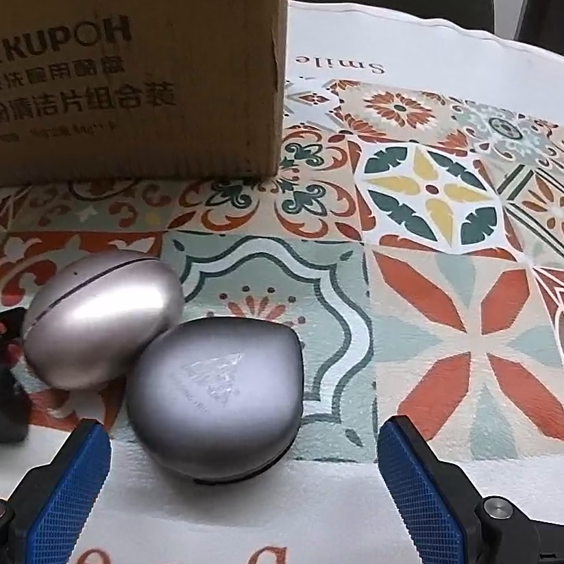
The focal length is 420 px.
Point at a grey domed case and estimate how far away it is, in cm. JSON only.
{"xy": [214, 394], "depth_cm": 11.6}
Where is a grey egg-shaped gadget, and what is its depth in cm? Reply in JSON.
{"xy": [104, 307], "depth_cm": 13.4}
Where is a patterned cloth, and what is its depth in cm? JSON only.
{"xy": [496, 276], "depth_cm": 17.3}
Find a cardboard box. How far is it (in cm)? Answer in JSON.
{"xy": [107, 35], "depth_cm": 14.4}
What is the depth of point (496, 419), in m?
0.133
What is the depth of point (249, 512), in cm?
12.1
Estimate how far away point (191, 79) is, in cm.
16.4
